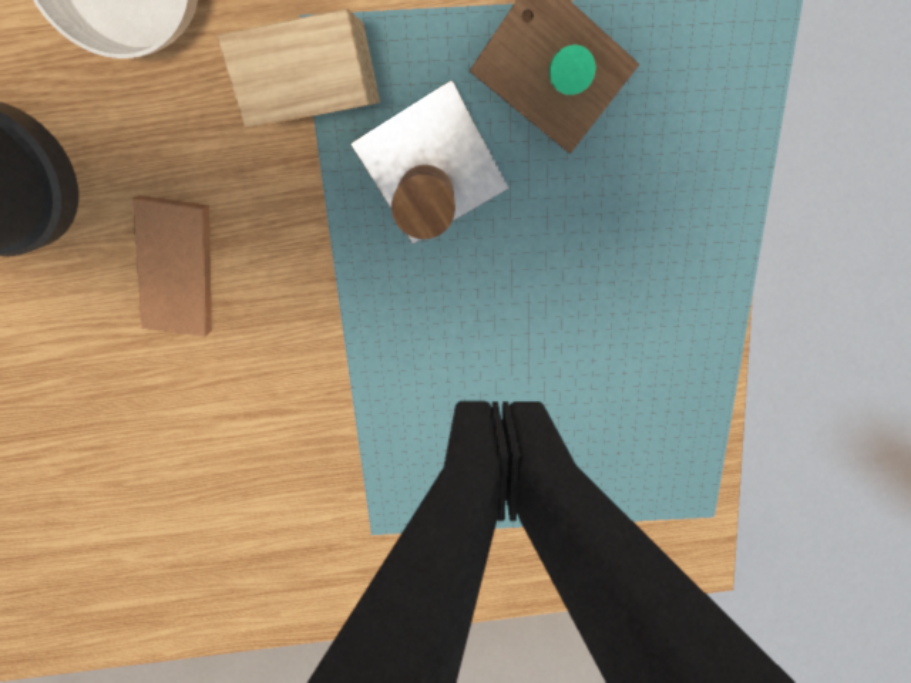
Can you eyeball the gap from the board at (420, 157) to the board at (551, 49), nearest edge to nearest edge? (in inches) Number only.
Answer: 0.4
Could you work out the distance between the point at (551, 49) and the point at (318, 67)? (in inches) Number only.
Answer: 5.2
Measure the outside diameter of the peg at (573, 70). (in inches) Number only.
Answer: 1.0
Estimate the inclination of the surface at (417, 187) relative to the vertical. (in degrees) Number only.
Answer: 90
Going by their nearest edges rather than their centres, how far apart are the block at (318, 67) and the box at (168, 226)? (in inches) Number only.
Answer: 2.7
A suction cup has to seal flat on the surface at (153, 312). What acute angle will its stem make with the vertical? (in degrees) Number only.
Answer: 0
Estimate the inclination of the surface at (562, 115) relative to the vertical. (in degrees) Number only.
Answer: 90
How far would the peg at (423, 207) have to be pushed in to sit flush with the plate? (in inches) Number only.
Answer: 1.8
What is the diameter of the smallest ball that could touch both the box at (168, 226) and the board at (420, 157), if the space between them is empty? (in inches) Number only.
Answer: 3.9
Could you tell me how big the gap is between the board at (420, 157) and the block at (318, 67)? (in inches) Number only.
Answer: 0.4
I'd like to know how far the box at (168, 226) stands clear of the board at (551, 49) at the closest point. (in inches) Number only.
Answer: 7.1
